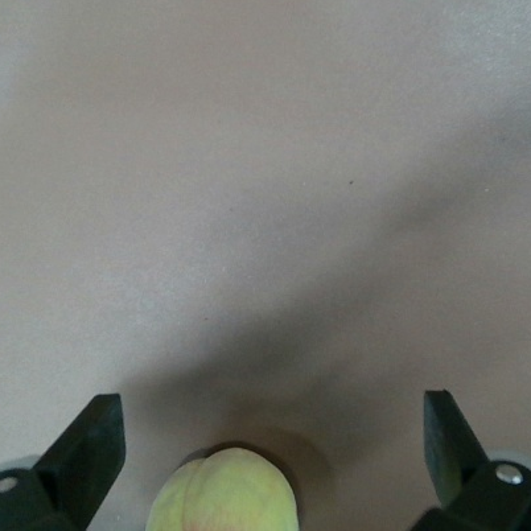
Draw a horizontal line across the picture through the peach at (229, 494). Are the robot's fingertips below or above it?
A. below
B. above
B. above
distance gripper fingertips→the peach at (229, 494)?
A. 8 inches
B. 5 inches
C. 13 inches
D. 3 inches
B. 5 inches
